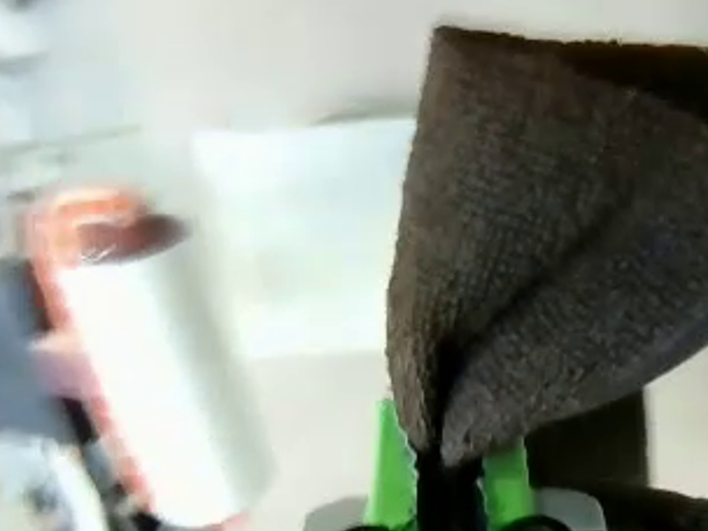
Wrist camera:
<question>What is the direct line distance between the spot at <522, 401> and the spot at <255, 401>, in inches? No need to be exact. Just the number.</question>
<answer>22</answer>
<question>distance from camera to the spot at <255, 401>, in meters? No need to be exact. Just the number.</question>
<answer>0.66</answer>
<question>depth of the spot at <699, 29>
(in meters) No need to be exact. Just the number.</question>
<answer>0.25</answer>
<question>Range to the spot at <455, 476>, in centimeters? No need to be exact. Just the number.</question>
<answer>13</answer>
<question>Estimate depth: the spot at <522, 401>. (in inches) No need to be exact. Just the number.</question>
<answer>5</answer>
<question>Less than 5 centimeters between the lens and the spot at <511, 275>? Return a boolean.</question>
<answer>False</answer>
